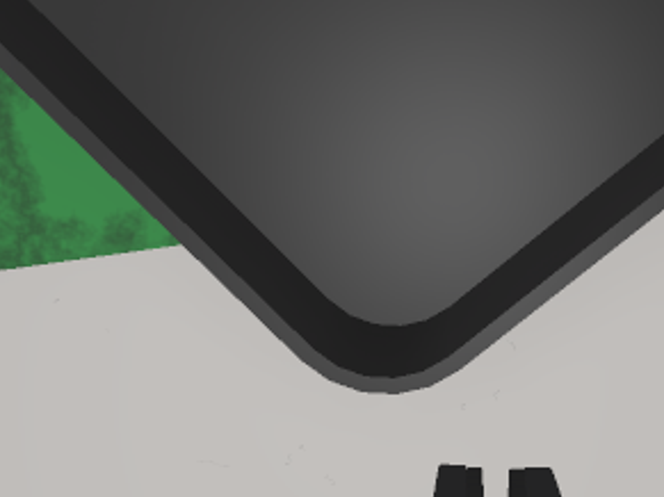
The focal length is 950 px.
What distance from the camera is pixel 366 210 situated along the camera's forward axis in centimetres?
28.4

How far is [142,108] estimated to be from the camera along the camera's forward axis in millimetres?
281

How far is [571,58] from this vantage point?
25.9 centimetres

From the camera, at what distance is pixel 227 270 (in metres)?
0.262

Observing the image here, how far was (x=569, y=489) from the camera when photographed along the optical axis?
0.316 m

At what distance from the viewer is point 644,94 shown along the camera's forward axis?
260 mm

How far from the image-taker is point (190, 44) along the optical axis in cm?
27.2

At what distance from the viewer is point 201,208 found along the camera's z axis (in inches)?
10.68

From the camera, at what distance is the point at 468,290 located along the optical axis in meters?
0.290
